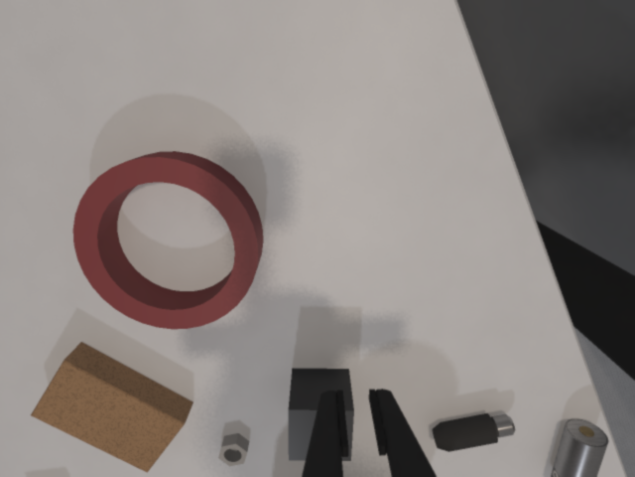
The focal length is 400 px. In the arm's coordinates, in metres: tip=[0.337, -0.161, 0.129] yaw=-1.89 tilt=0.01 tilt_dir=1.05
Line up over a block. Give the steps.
Block: at (308, 403)
Going straight down, the gripper lands at: (335, 243)
Offset right in the image ≈ -0.020 m
Offset up in the image ≈ -0.091 m
Image right, in the arm's axes = (cos(yaw), sin(yaw)) = (cos(-1.89), sin(-1.89)) = (-0.314, -0.949)
Image up, in the arm's axes = (-sin(yaw), cos(yaw)) = (0.949, -0.314)
Move = offset right × image right + offset up × image up = -0.020 × (-0.314, -0.949) + (-0.091) × (0.949, -0.314) = (-0.080, 0.048) m
New position = tip + move = (0.337, -0.161) + (-0.080, 0.048) = (0.257, -0.113) m
Distance to move = √((-0.080)² + 0.048²) = 0.093 m
Already lined up (within 0.02 m)? 0.093 ≥ 0.02, so no
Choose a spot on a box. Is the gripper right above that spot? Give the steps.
Box: at (112, 407)
Going straight down, the gripper lands at: (335, 243)
Offset right in the image ≈ -0.150 m
Offset up in the image ≈ -0.102 m
Image right, in the arm's axes = (cos(yaw), sin(yaw)) = (cos(-1.89), sin(-1.89)) = (-0.314, -0.949)
Image up, in the arm's axes = (-sin(yaw), cos(yaw)) = (0.949, -0.314)
Move = offset right × image right + offset up × image up = -0.150 × (-0.314, -0.949) + (-0.102) × (0.949, -0.314) = (-0.050, 0.174) m
New position = tip + move = (0.337, -0.161) + (-0.050, 0.174) = (0.287, 0.013) m
Distance to move = √((-0.050)² + 0.174²) = 0.181 m
Lined up (within 0.02 m)? 0.181 ≥ 0.02, so no
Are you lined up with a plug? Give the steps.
Plug: at (472, 431)
Going straight down, the gripper lands at: (335, 243)
Offset right in the image ≈ 0.091 m
Offset up in the image ≈ -0.135 m
Image right, in the arm's axes = (cos(yaw), sin(yaw)) = (cos(-1.89), sin(-1.89)) = (-0.314, -0.949)
Image up, in the arm's axes = (-sin(yaw), cos(yaw)) = (0.949, -0.314)
Move = offset right × image right + offset up × image up = 0.091 × (-0.314, -0.949) + (-0.135) × (0.949, -0.314) = (-0.157, -0.044) m
New position = tip + move = (0.337, -0.161) + (-0.157, -0.044) = (0.180, -0.205) m
Distance to move = √((-0.157)² + (-0.044)²) = 0.163 m
Lined up (within 0.02 m)? 0.163 ≥ 0.02, so no
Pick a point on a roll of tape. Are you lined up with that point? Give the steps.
Roll of tape: at (129, 282)
Going straight down, the gripper lands at: (335, 243)
Offset right in the image ≈ -0.125 m
Offset up in the image ≈ -0.016 m
Image right, in the arm's axes = (cos(yaw), sin(yaw)) = (cos(-1.89), sin(-1.89)) = (-0.314, -0.949)
Image up, in the arm's axes = (-sin(yaw), cos(yaw)) = (0.949, -0.314)
Move = offset right × image right + offset up × image up = -0.125 × (-0.314, -0.949) + (-0.016) × (0.949, -0.314) = (0.024, 0.124) m
New position = tip + move = (0.337, -0.161) + (0.024, 0.124) = (0.361, -0.037) m
Distance to move = √(0.024² + 0.124²) = 0.126 m
Lined up (within 0.02 m)? 0.126 ≥ 0.02, so no
